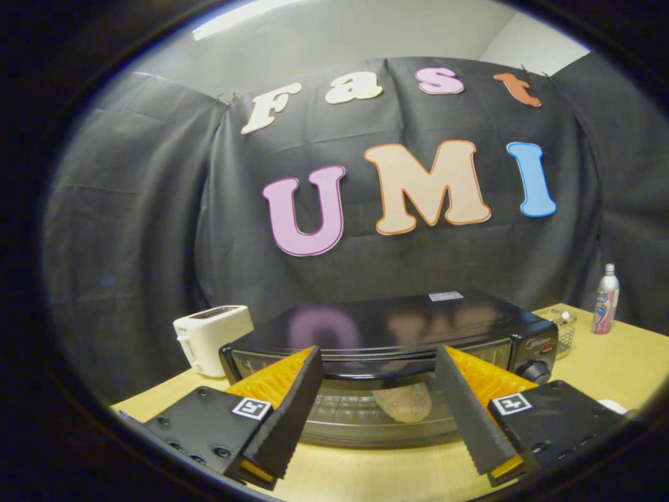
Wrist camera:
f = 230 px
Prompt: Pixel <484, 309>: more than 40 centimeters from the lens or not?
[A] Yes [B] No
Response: [B] No

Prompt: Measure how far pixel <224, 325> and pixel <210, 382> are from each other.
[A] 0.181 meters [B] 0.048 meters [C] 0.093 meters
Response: [A] 0.181 meters

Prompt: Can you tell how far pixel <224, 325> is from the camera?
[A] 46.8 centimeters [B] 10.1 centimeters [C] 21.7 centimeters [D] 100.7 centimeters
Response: [A] 46.8 centimeters

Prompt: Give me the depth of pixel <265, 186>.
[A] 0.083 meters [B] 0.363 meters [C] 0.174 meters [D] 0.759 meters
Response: [D] 0.759 meters

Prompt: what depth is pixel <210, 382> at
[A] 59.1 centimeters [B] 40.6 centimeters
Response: [B] 40.6 centimeters

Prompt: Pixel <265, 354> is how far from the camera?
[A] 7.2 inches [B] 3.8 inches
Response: [A] 7.2 inches

